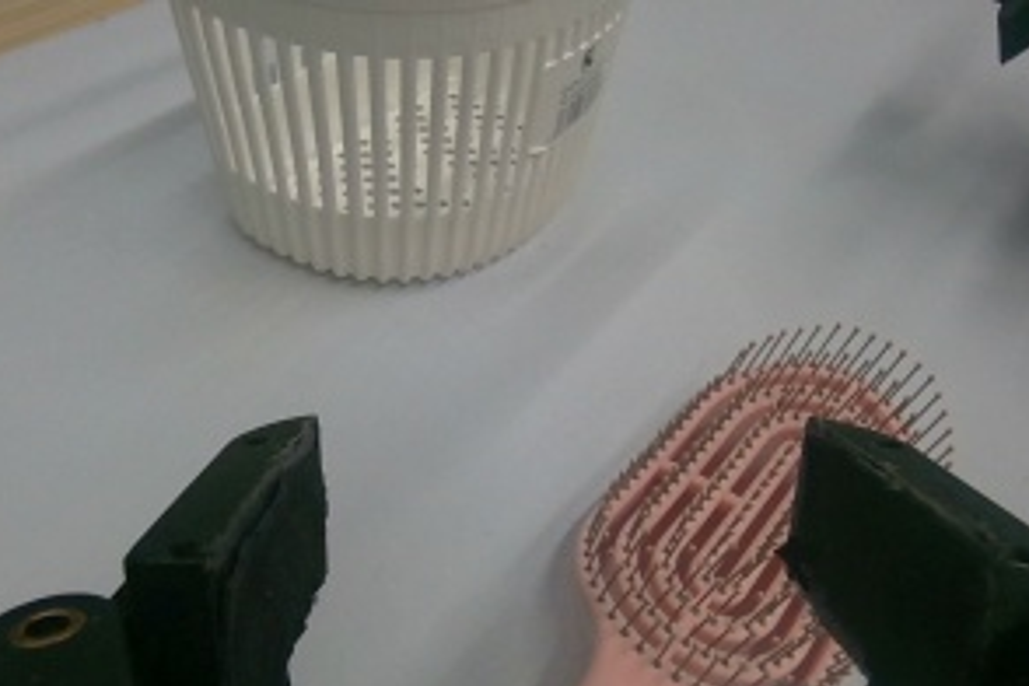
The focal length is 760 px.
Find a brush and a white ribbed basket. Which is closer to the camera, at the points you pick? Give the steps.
Brush: pixel (719, 652), depth ≈ 17.7 cm
White ribbed basket: pixel (397, 110), depth ≈ 20.9 cm
Depths: 17.7 < 20.9
Closer: brush
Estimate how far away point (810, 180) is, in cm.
32.6
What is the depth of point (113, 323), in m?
0.24
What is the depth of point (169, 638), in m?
0.07
